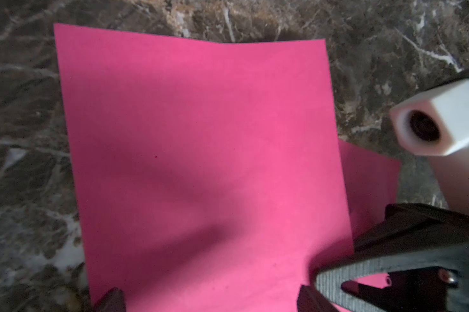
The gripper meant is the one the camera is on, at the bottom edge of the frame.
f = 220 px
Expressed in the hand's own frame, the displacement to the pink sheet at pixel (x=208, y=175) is 0.0 cm to the left, 3.6 cm up and 4.0 cm forward.
